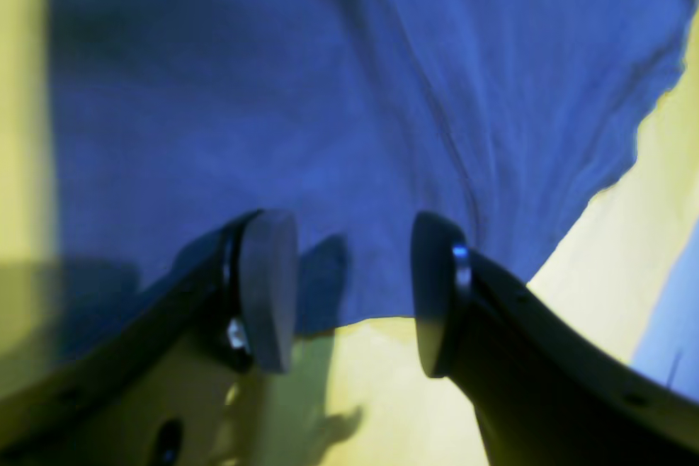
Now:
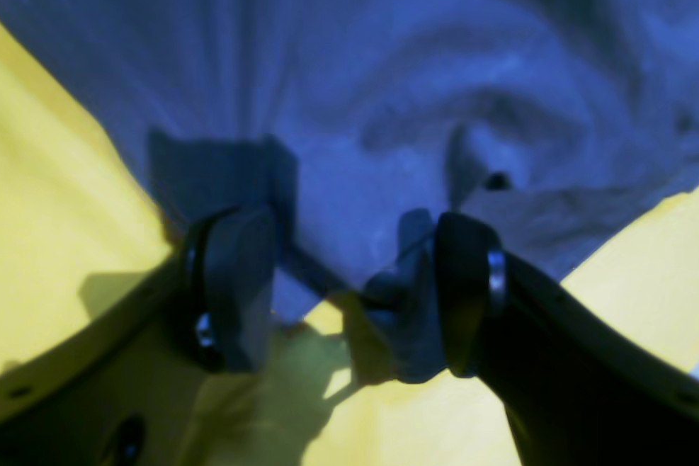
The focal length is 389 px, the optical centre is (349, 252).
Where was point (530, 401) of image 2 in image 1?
on the gripper
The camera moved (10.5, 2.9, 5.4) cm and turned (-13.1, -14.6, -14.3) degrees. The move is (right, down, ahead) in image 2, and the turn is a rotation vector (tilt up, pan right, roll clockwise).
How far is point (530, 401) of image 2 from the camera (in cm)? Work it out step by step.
Match in image 1: it moves with the camera, so can't triangulate
Estimated depth ≈ 7.5 cm
